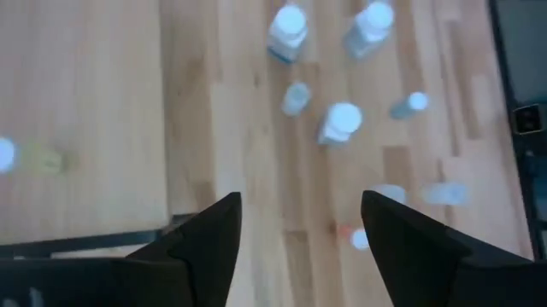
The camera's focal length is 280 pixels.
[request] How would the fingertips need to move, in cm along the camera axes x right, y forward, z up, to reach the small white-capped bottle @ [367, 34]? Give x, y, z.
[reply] (12.1, 28.5, 19.4)
